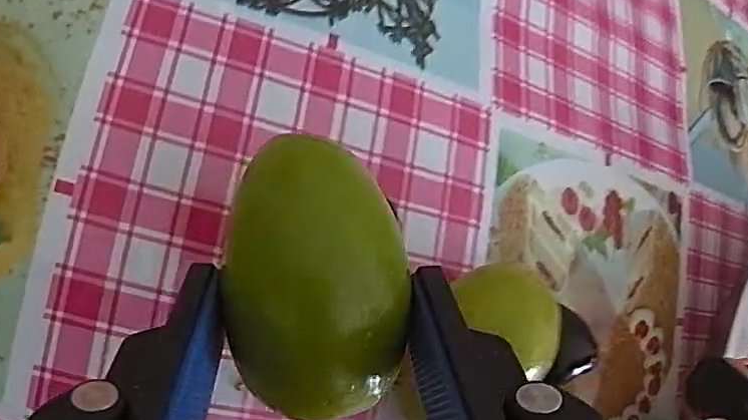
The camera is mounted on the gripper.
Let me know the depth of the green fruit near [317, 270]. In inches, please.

Approximately 4.1 in

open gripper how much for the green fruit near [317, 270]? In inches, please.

Approximately 1.4 in

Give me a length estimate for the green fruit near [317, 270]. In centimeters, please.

Approximately 5.4 cm

